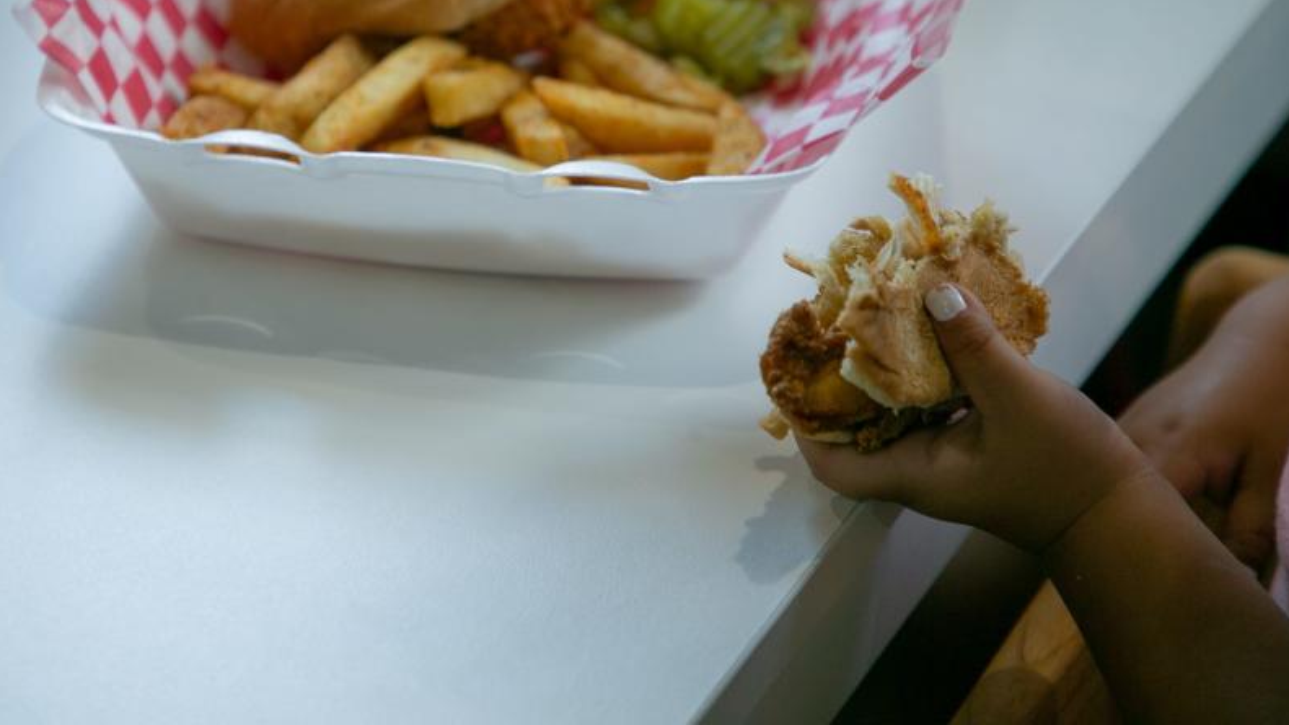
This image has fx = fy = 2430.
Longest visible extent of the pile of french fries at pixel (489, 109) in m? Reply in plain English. Roughly 0.150 m.
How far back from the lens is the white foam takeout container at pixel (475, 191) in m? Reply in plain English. About 0.581 m.
